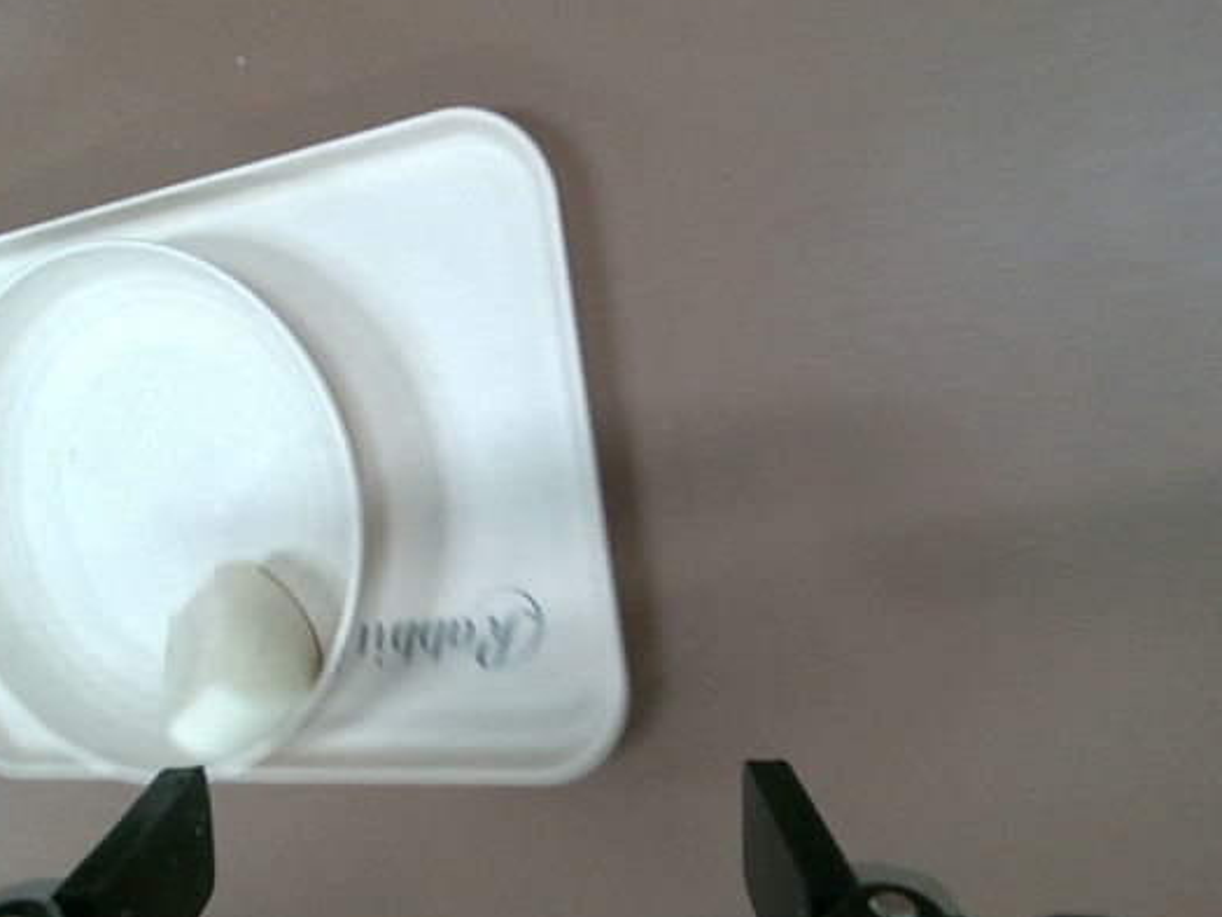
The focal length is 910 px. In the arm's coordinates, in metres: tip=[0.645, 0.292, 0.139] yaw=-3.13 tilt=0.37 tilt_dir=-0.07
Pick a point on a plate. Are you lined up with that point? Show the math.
Plate: at (92, 474)
Going straight down, the gripper lands at: (653, 599)
Error right in the image: about -0.225 m
Error up in the image: about 0.036 m
Image right, in the arm's axes = (cos(yaw), sin(yaw)) = (cos(-3.13), sin(-3.13)) = (-1.000, -0.012)
Image up, in the arm's axes = (-sin(yaw), cos(yaw)) = (0.012, -1.000)
Move = error right * image right + error up * image up = -0.225 * (-1.000, -0.012) + 0.036 * (0.012, -1.000) = (0.225, -0.033) m
New position = tip + move = (0.645, 0.292) + (0.225, -0.033) = (0.870, 0.259) m
Length of the move = sqrt(0.225^2 + (-0.033)^2) = 0.227 m
Lined up (within 0.02 m)? 0.227 >= 0.02, so no
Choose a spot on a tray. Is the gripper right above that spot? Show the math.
Tray: at (488, 451)
Going straight down, the gripper lands at: (653, 599)
Error right in the image: about -0.054 m
Error up in the image: about 0.048 m
Image right, in the arm's axes = (cos(yaw), sin(yaw)) = (cos(-3.13), sin(-3.13)) = (-1.000, -0.012)
Image up, in the arm's axes = (-sin(yaw), cos(yaw)) = (0.012, -1.000)
Move = error right * image right + error up * image up = -0.054 * (-1.000, -0.012) + 0.048 * (0.012, -1.000) = (0.055, -0.047) m
New position = tip + move = (0.645, 0.292) + (0.055, -0.047) = (0.700, 0.245) m
Length of the move = sqrt(0.055^2 + (-0.047)^2) = 0.072 m
Lined up (within 0.02 m)? 0.072 >= 0.02, so no
